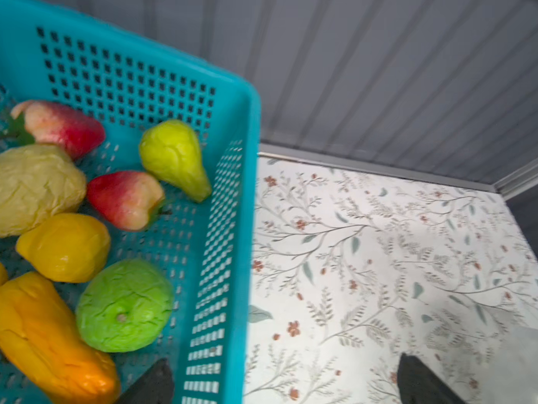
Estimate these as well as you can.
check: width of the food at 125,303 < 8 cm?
Yes
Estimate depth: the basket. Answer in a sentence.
The depth is 24.5 cm.
